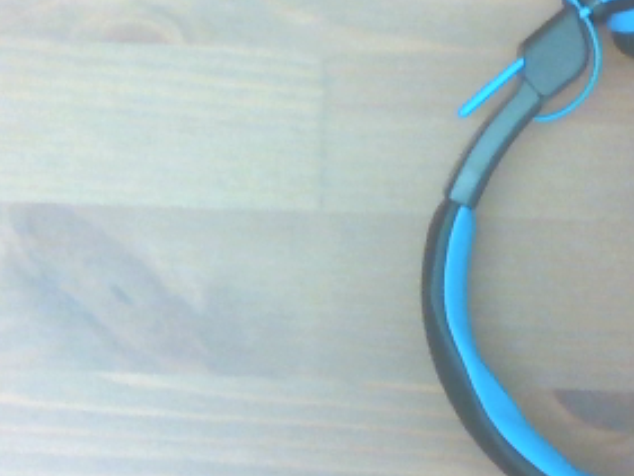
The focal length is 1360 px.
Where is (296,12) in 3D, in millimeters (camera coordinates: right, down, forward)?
(-5, -61, 368)

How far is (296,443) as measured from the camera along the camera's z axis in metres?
0.364

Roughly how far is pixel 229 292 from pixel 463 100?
8.1cm

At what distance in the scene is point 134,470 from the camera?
14.33 inches

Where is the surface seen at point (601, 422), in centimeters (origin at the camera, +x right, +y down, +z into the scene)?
(7.5, 4.9, 36.5)

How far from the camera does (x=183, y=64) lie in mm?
367

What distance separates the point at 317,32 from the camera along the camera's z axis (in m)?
0.368

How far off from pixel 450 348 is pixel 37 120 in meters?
0.127

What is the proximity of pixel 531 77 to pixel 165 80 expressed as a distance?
3.86 inches

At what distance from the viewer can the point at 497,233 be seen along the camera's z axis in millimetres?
366

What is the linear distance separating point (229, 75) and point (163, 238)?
0.047m

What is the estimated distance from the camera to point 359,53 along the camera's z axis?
0.368m

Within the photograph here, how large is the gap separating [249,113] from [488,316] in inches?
3.30

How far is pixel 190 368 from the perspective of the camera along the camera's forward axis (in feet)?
1.195

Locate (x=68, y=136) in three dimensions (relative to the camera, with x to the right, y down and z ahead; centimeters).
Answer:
(-6.7, -2.7, 36.6)

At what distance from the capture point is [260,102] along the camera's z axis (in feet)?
1.204

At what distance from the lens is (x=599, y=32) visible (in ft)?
1.209

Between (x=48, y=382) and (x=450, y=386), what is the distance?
0.352 ft
